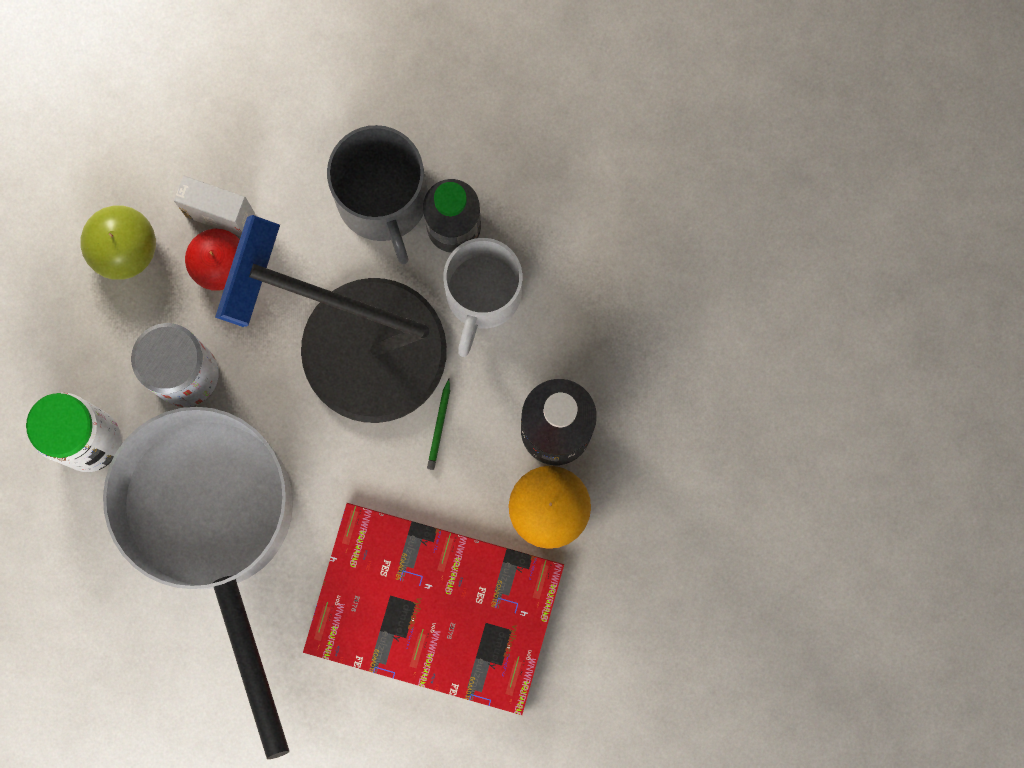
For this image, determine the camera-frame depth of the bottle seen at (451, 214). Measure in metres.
about 2.00 metres
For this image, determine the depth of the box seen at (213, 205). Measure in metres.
about 2.05 metres
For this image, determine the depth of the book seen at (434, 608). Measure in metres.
about 2.06 metres
